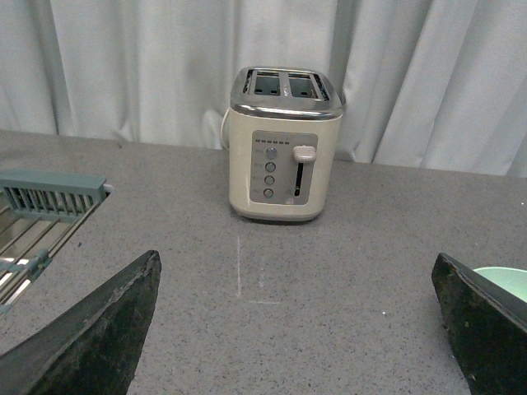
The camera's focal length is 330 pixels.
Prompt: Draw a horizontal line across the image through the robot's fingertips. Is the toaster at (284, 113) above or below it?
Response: Above.

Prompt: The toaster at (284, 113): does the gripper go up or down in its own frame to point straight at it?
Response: Down.

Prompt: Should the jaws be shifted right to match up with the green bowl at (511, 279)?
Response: Yes.

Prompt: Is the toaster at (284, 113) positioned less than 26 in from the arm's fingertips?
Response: Yes.

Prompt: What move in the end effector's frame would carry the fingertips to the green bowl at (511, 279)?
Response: Right by 10.7 in, down by 7.6 in and forward by 7.7 in.

